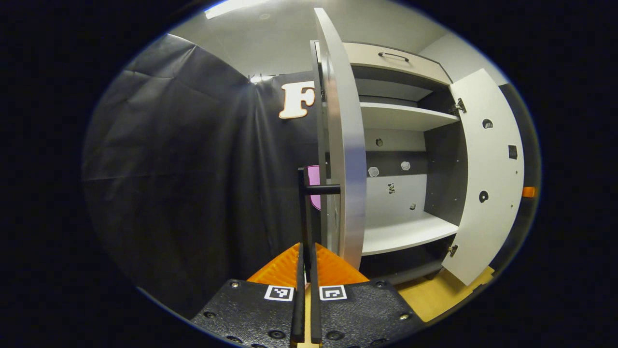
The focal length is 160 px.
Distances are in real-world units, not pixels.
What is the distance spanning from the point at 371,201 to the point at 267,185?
2.041 ft

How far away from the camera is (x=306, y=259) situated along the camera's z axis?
114 mm

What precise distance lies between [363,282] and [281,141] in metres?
0.928

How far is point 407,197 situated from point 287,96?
3.201ft

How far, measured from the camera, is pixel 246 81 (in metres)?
0.801

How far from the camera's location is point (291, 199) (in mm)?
935

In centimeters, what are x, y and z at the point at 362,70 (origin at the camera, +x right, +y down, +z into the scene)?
(16.7, -37.4, 35.3)

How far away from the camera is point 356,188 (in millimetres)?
124

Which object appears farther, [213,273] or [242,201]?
[242,201]

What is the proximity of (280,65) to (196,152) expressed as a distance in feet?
3.341

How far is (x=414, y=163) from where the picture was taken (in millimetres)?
576

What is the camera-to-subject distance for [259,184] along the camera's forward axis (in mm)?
935

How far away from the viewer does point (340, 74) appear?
11.5 cm

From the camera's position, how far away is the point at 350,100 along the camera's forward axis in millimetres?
118

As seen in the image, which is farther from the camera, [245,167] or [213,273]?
[245,167]

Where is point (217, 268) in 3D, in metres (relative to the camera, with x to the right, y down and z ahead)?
(-0.439, 0.497, 0.518)

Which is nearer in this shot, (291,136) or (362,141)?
(362,141)

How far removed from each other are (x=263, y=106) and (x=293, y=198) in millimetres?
719

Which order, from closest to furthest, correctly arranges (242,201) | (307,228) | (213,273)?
(307,228) → (213,273) → (242,201)

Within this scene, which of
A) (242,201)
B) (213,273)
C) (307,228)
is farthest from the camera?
(242,201)

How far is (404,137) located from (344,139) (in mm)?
618

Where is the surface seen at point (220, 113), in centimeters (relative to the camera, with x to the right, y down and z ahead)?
(-44.8, -36.1, 63.2)

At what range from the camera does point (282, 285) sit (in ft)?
0.227
